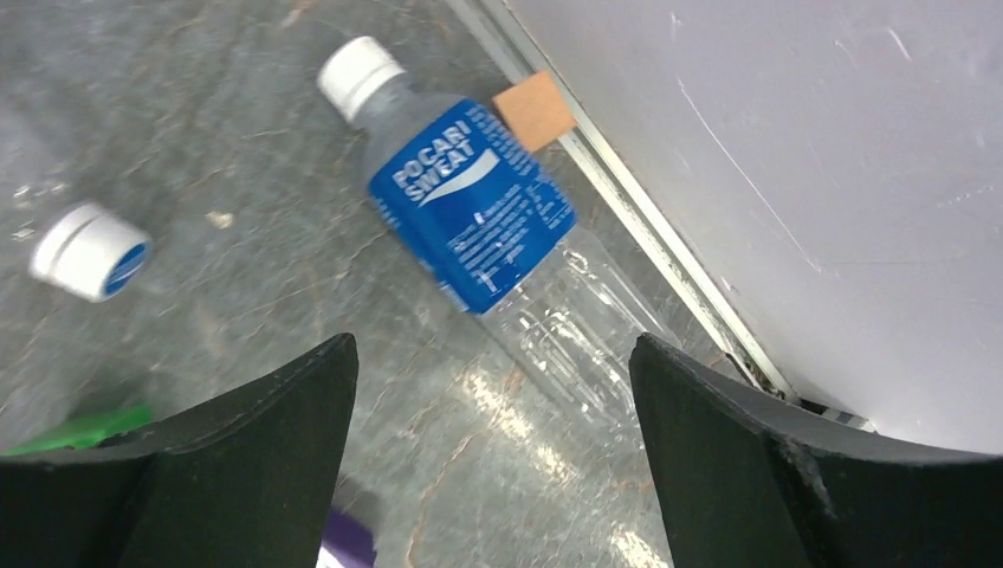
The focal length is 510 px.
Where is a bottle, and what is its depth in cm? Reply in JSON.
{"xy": [471, 204], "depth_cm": 19.6}
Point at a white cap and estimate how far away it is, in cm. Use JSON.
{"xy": [360, 68], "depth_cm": 20.1}
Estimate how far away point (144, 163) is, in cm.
22.0
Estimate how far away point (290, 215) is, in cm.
23.6
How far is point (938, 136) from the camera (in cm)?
16.0
